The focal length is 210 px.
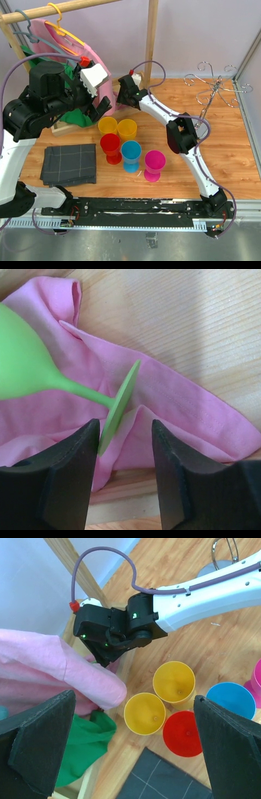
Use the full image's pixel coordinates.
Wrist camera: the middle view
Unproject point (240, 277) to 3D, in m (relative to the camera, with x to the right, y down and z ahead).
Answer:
(0.080, -0.088, 0.149)

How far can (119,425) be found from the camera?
180 mm

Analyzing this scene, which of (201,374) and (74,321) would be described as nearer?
(201,374)

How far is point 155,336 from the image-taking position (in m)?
0.177

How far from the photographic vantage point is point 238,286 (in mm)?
150

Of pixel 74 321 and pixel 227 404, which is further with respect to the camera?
pixel 74 321

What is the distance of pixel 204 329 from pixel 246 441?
90 mm

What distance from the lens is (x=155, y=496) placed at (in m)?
0.142

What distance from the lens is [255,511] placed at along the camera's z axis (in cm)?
2.9

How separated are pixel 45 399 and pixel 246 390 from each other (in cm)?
18.7

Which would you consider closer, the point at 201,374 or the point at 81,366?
the point at 201,374

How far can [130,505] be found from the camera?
0.488 ft

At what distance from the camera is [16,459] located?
0.141m

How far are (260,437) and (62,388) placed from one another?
0.149m

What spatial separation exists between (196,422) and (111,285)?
14.0cm

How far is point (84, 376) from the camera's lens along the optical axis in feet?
0.618

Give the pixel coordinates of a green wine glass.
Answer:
[10,364]

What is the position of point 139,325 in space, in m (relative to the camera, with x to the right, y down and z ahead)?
(0.008, -0.064, 0.181)
